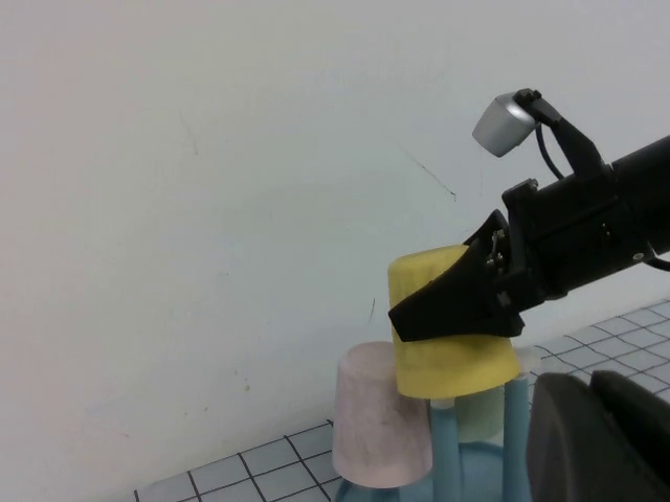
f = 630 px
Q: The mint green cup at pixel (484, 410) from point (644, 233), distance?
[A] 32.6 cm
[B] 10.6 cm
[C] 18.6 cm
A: C
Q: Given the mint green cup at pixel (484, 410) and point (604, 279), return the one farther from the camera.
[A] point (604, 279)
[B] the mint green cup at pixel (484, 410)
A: A
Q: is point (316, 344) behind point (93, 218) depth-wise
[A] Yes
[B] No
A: A
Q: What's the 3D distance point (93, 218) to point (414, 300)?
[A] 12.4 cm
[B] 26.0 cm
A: B
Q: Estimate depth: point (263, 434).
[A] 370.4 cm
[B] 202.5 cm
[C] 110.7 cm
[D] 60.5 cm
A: D
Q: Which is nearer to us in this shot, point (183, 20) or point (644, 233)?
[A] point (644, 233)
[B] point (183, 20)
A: A
